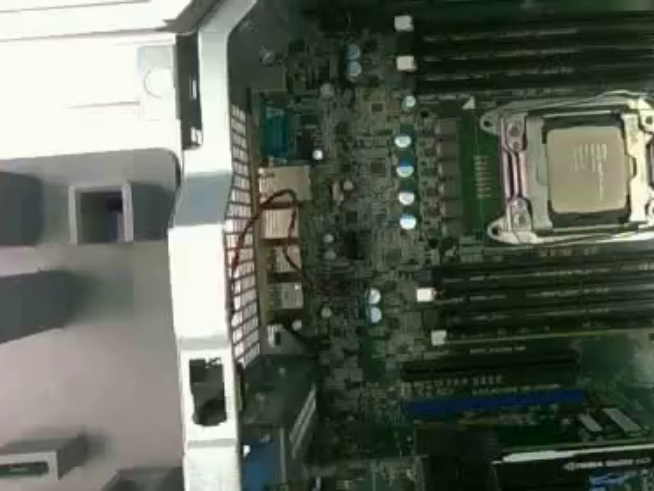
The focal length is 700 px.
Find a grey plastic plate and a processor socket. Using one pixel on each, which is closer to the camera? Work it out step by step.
Grey plastic plate: pixel (11, 327), depth ≈ 31.7 cm
Processor socket: pixel (582, 169), depth ≈ 35.2 cm
Depths: 31.7 < 35.2
Answer: grey plastic plate
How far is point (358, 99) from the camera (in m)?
0.359
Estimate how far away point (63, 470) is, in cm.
34.3
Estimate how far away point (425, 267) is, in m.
0.356
